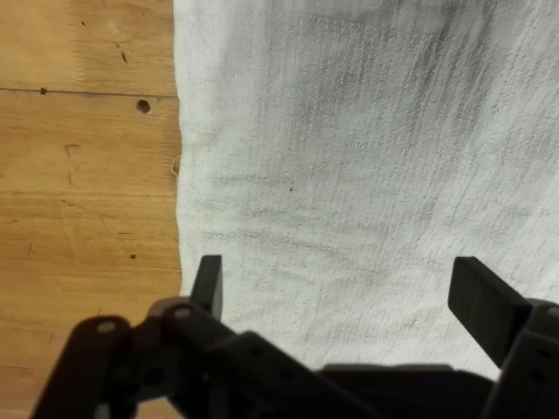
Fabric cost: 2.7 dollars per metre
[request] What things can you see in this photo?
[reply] White cloth, wooden surface, black gripper
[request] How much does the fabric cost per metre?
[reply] The fabric costs 2.7 dollars per metre.
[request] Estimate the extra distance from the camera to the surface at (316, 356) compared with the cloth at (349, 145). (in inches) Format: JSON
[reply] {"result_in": 4.5}
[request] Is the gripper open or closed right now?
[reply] Open
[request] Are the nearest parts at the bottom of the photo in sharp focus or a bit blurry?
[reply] A bit blurry
